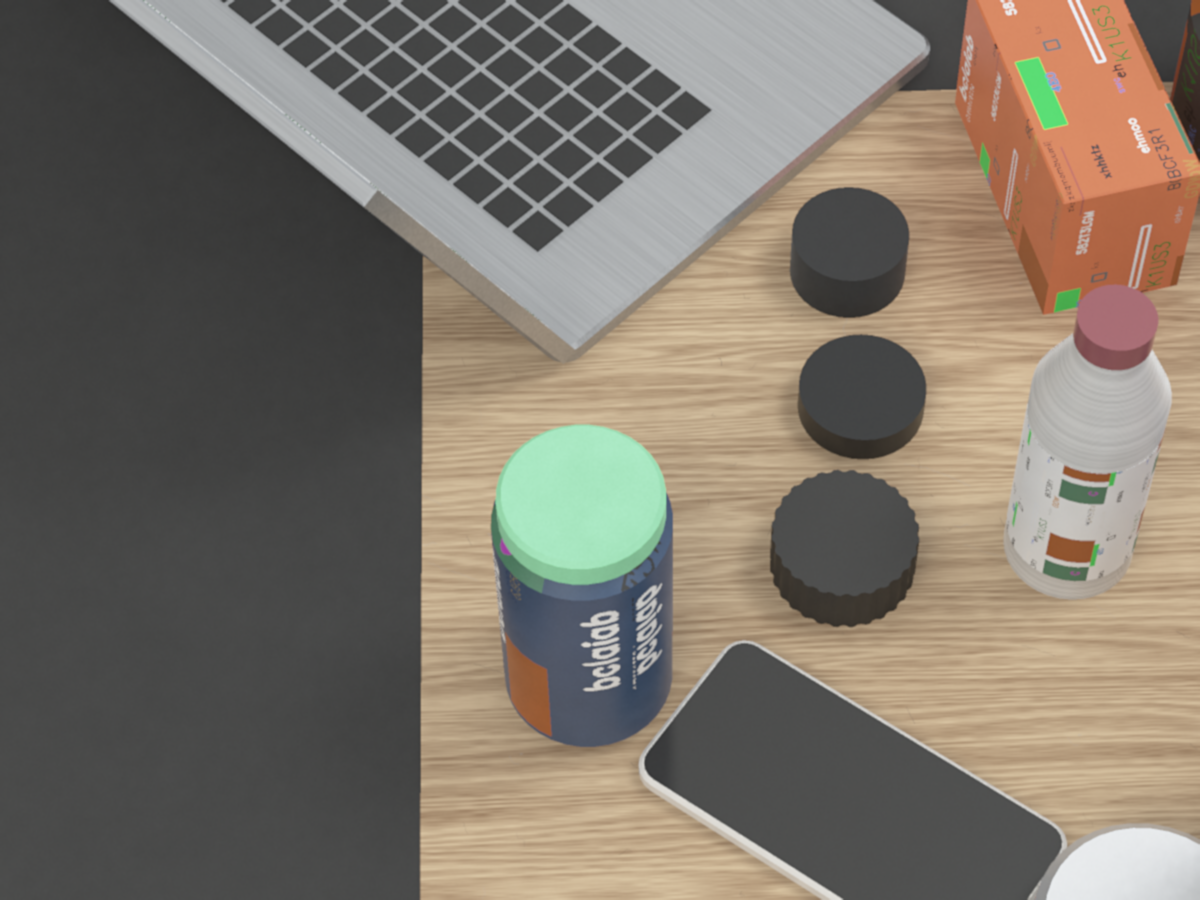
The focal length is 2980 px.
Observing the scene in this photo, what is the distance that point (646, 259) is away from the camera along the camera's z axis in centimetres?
131.1

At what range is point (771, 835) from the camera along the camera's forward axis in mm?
1163

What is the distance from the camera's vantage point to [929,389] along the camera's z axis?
1.285 metres

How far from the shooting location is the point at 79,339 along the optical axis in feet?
4.292

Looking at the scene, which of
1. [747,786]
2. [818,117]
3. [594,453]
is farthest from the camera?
[818,117]

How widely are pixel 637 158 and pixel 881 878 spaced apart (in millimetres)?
363

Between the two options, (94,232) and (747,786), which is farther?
(94,232)

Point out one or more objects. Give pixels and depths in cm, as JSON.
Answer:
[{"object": "phone", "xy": [839, 791], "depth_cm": 117.3}, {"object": "cap", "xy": [844, 548], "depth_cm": 121.3}]

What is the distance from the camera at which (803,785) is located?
117.4 cm

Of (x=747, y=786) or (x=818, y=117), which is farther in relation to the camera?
(x=818, y=117)

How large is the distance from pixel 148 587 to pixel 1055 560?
0.373 m

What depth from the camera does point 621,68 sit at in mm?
1369

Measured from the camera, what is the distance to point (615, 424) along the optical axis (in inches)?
50.32

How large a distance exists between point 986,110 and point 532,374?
23.4cm

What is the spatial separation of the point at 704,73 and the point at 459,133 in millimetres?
117

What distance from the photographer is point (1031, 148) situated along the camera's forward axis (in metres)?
1.265

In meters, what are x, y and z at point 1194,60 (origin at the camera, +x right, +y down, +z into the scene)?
(0.256, -0.168, 1.285)

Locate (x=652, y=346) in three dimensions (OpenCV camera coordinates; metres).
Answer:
(0.023, -0.045, 1.300)
